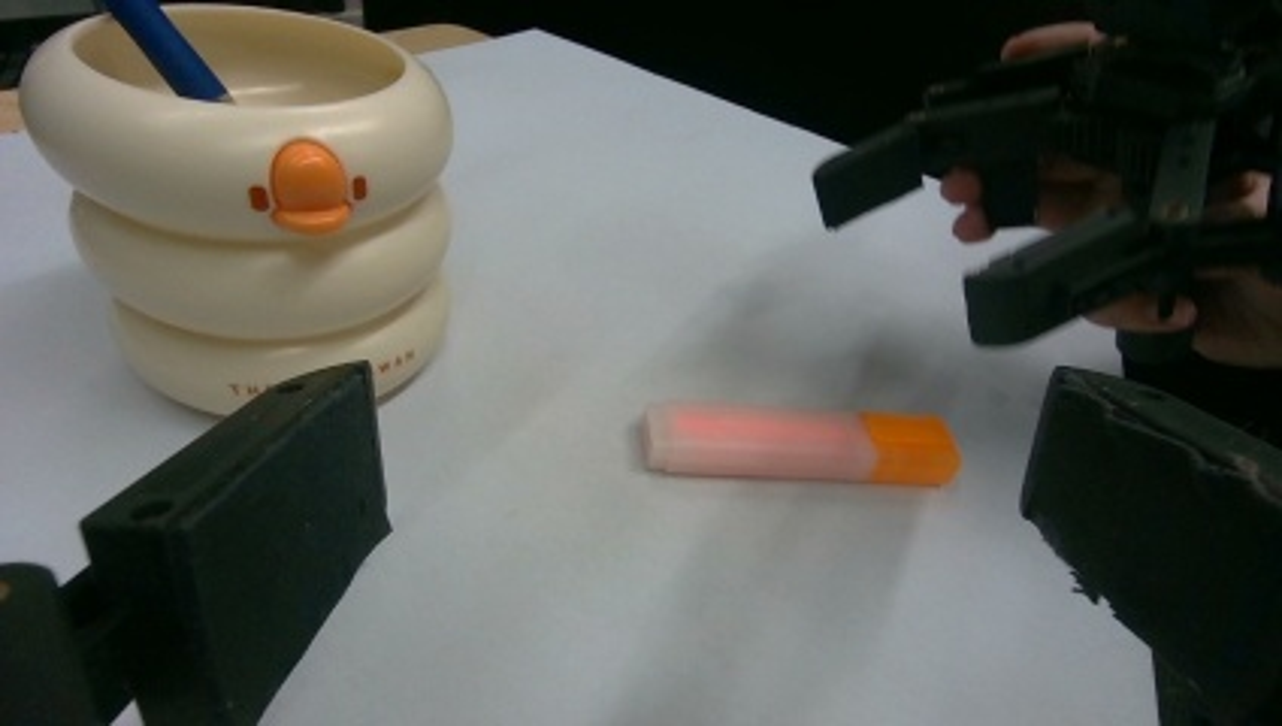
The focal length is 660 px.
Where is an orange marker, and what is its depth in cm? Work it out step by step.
Pixel: (709, 440)
Endpoints: (644, 437), (955, 450)
Size in pixels = √((955 - 644)² + (450 - 437)²) = 311 px
Actual size ≈ 11.4 cm
Distance from the camera = focal length · actual size / size in pixels = 660 · 11.4 / 311 = 24.2 cm
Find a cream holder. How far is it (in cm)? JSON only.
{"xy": [261, 204], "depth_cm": 15.3}
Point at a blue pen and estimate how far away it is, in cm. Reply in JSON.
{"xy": [152, 40], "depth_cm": 17.5}
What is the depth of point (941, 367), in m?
0.306
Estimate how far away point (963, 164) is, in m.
0.234
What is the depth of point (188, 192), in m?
0.149
